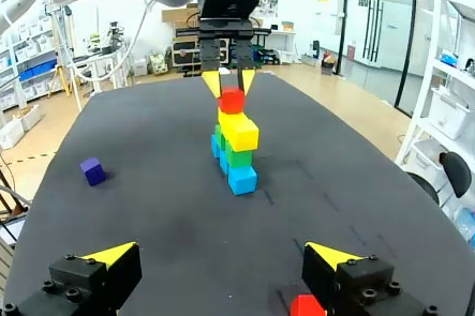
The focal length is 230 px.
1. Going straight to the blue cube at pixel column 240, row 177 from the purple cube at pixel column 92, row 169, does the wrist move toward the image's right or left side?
right
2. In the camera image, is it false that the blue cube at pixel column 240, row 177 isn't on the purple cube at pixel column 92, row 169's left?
no
